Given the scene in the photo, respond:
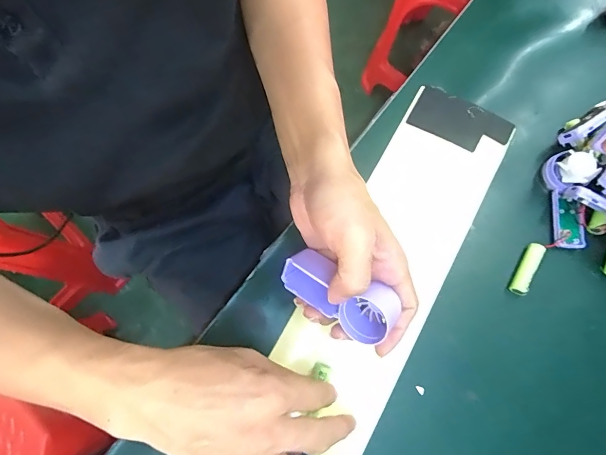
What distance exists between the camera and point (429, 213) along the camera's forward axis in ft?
1.228

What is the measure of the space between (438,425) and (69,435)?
0.621 metres

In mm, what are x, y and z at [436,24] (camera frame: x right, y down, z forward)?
(509, -780, 1433)

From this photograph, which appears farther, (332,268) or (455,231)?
(455,231)

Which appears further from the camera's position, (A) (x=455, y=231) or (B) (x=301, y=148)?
(A) (x=455, y=231)

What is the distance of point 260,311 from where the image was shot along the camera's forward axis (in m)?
0.343

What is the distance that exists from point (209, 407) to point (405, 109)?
342 mm

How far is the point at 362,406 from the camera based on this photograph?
315mm

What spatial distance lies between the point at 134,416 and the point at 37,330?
0.098m

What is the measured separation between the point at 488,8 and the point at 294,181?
1.283 ft

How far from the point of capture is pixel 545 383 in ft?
1.083

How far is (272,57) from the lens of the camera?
335 mm

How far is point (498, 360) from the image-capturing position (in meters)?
0.337

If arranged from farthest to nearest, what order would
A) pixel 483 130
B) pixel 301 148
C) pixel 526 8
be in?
pixel 526 8
pixel 483 130
pixel 301 148

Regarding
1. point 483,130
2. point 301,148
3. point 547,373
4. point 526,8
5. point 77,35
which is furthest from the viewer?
point 526,8

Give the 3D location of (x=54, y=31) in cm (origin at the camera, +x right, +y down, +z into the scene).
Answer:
(-14.8, -11.7, 22.0)

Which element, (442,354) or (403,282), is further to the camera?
(442,354)

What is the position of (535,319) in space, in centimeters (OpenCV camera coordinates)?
(21.5, 8.5, 34.7)

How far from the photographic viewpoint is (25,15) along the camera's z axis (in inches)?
7.81

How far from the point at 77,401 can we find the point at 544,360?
379mm

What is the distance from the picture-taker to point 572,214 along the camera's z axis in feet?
1.197

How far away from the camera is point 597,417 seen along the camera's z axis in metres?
0.322

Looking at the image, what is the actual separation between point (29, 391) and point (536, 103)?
54.2 cm
